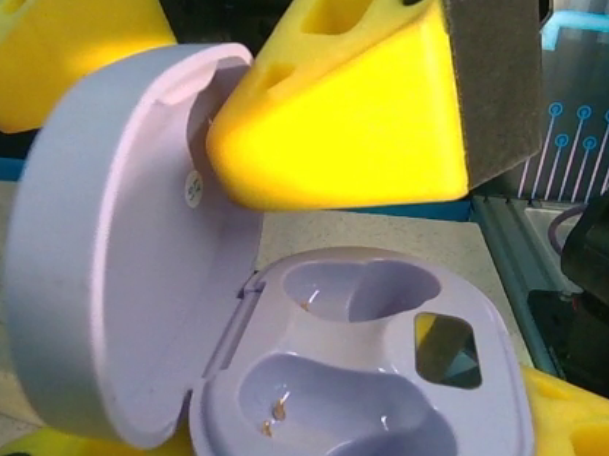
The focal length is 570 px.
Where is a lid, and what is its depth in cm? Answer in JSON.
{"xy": [124, 352], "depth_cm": 5.6}
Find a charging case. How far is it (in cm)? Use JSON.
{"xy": [146, 323], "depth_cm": 6.4}
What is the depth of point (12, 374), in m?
0.351
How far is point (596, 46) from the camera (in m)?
0.667
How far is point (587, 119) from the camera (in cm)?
70.5
